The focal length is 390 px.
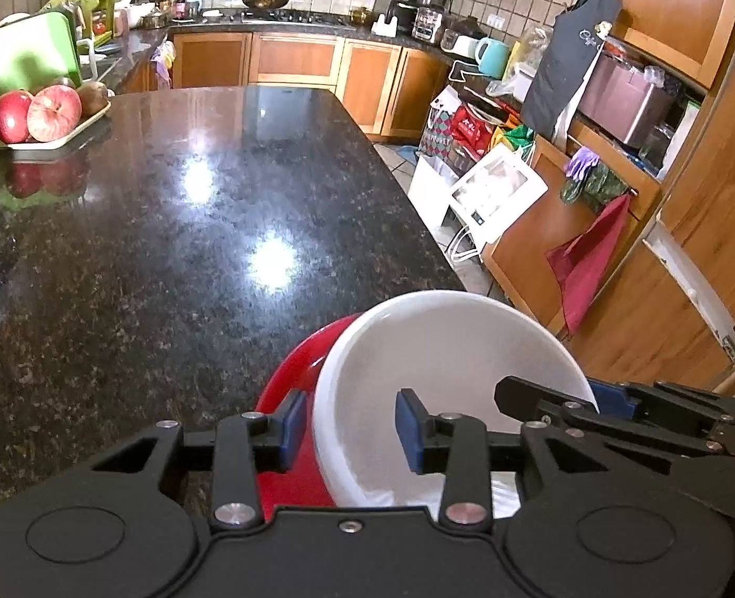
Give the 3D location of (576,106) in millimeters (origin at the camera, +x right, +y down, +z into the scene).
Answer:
(821, -752, 1236)

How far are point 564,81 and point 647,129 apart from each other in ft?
1.220

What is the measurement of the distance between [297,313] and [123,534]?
0.231 m

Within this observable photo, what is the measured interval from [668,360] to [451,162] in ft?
5.437

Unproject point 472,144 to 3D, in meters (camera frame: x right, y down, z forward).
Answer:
(0.591, -0.864, 2.026)

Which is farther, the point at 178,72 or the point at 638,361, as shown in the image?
the point at 178,72

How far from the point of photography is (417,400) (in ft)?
0.399

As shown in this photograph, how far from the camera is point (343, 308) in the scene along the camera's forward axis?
0.288 m

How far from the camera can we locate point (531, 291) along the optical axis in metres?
1.676

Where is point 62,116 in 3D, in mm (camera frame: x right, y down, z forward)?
(-383, -236, 341)

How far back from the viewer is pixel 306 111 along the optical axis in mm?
544

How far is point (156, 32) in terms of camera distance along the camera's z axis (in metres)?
1.615

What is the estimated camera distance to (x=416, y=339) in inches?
7.09

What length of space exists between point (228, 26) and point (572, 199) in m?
2.175

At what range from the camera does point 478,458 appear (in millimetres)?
78

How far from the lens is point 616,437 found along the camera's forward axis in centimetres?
11.4

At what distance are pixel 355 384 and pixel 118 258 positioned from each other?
239 millimetres

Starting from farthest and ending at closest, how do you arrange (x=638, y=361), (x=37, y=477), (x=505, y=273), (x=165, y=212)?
1. (x=505, y=273)
2. (x=638, y=361)
3. (x=165, y=212)
4. (x=37, y=477)

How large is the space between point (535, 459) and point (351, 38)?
9.057 feet

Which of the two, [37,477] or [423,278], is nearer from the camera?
[37,477]

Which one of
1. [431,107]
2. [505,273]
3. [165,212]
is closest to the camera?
[165,212]

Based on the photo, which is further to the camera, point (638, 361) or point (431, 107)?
point (431, 107)

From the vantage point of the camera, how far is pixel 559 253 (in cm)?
142.8
